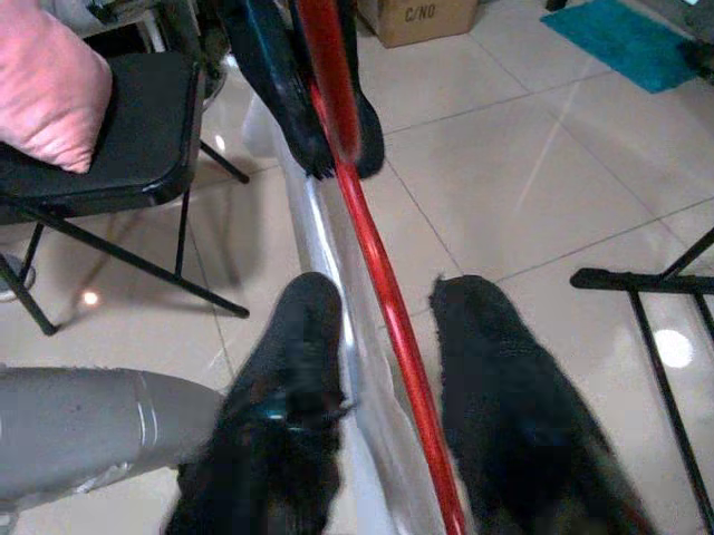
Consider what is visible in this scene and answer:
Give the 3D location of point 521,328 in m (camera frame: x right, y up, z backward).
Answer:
(0.030, -0.012, -0.079)

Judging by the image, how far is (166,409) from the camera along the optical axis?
15.81 inches

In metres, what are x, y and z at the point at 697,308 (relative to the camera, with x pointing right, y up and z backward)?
(0.775, -0.102, -1.000)

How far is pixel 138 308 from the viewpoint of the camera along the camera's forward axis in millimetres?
1016

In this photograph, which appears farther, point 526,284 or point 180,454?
point 526,284

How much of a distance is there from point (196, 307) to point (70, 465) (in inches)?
28.73

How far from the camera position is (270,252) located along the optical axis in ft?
3.681

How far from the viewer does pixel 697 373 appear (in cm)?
92.1

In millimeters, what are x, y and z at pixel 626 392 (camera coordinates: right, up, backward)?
(551, -262, -897)

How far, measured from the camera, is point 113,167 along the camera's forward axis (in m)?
0.734

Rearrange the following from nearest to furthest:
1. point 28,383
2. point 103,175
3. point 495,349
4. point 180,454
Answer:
point 495,349 < point 28,383 < point 180,454 < point 103,175

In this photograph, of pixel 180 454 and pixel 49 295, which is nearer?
pixel 180 454

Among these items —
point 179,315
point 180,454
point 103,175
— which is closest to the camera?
point 180,454

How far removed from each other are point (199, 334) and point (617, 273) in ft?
3.116

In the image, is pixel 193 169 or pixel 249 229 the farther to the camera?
pixel 249 229

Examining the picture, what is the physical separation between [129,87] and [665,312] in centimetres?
121.3

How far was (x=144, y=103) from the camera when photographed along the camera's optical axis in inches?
32.27

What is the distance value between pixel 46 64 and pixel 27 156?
0.156 metres

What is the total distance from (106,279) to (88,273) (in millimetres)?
50

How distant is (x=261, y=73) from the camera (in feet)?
0.380

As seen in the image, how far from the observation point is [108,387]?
1.184 ft

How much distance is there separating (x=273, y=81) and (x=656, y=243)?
1.253 m

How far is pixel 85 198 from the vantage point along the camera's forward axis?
714 millimetres
